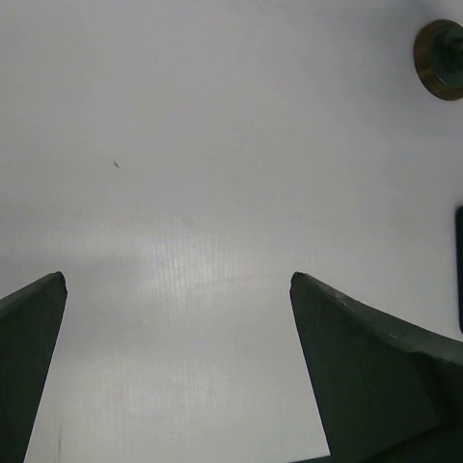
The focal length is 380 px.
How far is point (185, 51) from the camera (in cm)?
34.5
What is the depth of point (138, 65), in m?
0.33
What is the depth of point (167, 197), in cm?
33.2
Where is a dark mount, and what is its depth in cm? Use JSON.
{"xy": [446, 58], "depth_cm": 42.1}
